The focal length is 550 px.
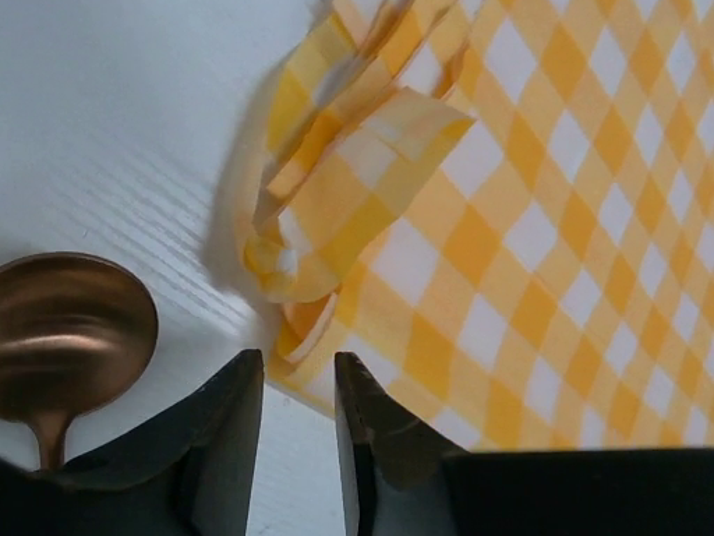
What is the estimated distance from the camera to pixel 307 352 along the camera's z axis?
16.9 cm

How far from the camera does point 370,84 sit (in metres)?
0.186

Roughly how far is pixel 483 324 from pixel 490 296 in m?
0.012

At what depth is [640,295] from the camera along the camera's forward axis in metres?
0.304

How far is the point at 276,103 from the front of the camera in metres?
0.174

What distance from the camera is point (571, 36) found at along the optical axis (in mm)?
253

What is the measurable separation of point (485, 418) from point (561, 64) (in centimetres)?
15.7

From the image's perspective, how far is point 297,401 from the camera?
0.187 metres

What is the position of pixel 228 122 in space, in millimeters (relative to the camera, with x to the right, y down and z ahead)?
(-40, -45, 168)

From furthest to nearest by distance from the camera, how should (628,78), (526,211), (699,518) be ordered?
(628,78), (526,211), (699,518)

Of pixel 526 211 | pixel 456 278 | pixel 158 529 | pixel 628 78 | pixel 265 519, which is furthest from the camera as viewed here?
pixel 628 78

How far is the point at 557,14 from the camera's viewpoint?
246 millimetres

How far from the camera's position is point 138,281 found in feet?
0.431

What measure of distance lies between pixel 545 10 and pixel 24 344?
0.768ft

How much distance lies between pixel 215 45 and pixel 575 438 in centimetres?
23.5

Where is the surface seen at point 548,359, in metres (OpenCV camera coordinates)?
(0.088, 0.042, 0.254)

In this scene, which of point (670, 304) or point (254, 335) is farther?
point (670, 304)

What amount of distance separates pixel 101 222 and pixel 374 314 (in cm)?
8.9

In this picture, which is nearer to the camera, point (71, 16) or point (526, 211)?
point (71, 16)

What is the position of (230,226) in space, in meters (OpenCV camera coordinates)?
(-0.040, -0.013, 0.170)

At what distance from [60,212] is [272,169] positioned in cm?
6.4

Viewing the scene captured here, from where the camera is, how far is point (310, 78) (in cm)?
18.3

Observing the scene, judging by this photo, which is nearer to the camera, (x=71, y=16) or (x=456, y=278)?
(x=71, y=16)
